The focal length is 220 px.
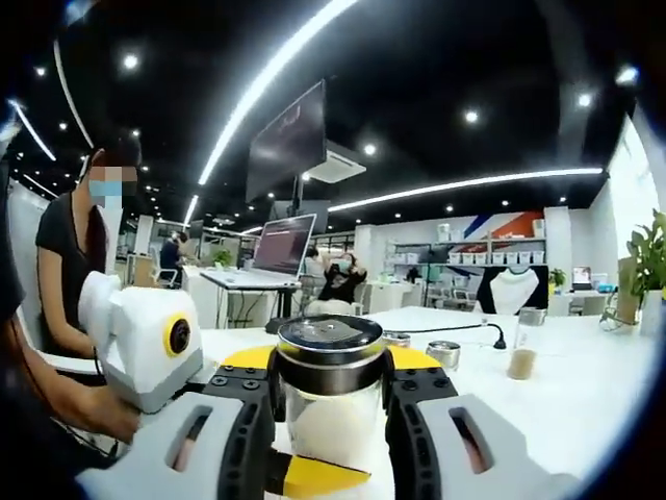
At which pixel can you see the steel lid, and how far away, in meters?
[329, 354], 0.083 meters

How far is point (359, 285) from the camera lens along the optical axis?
2578mm

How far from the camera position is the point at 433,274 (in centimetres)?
352.1

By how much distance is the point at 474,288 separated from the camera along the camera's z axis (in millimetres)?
3919

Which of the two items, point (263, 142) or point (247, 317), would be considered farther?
point (247, 317)

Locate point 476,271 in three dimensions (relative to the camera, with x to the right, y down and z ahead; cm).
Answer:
(316.7, 45.7, 404.4)

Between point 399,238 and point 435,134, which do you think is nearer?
point 435,134

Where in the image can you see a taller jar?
(523,346)

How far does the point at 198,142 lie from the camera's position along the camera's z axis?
2.935 meters

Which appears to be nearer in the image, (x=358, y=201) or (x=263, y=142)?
(x=263, y=142)

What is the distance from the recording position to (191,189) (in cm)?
468.7

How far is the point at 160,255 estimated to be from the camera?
272.0 centimetres

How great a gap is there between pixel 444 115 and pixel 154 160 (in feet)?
17.491

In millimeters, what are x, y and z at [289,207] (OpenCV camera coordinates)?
(-367, -379, 1908)

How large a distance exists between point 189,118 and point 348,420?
3.666 m

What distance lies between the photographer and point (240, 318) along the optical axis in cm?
208.9

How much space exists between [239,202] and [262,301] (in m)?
3.966

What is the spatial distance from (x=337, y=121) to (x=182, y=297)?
3060 millimetres

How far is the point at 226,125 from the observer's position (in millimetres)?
2179
